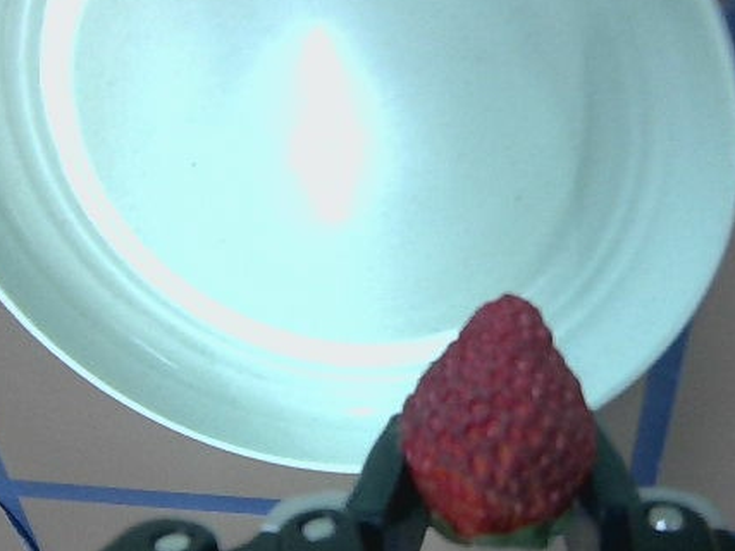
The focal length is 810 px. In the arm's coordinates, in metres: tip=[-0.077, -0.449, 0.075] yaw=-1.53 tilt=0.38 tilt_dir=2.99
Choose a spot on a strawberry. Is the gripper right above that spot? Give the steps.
Strawberry: pixel (496, 422)
Where the gripper would land: (498, 242)
Offset right in the image ~ 0.002 m
Offset up in the image ~ 0.024 m, ignoring height (the point only appears below the landing spot because of the viewpoint)
Image right, in the arm's axes = (cos(yaw), sin(yaw)) = (cos(-1.53), sin(-1.53)) = (0.041, -0.999)
Image up, in the arm's axes = (-sin(yaw), cos(yaw)) = (0.999, 0.041)
Move = offset right * image right + offset up * image up = 0.002 * (0.041, -0.999) + 0.024 * (0.999, 0.041) = (0.024, -0.001) m
Target = tip + move = (-0.077, -0.449) + (0.024, -0.001) = (-0.053, -0.450) m
Length of the move = sqrt(0.024**2 + (-0.001)**2) = 0.024 m
Lined up (within 0.02 m)? 0.024 >= 0.02, so no
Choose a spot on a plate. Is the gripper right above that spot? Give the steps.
Plate: pixel (255, 112)
Where the gripper would land: (498, 242)
Offset right in the image ~ -0.063 m
Offset up in the image ~ 0.039 m
Image right, in the arm's axes = (cos(yaw), sin(yaw)) = (cos(-1.53), sin(-1.53)) = (0.041, -0.999)
Image up, in the arm's axes = (-sin(yaw), cos(yaw)) = (0.999, 0.041)
Move = offset right * image right + offset up * image up = -0.063 * (0.041, -0.999) + 0.039 * (0.999, 0.041) = (0.036, 0.065) m
Target = tip + move = (-0.077, -0.449) + (0.036, 0.065) = (-0.041, -0.384) m
Length of the move = sqrt(0.036**2 + 0.065**2) = 0.074 m
Lined up (within 0.02 m)? 0.074 >= 0.02, so no
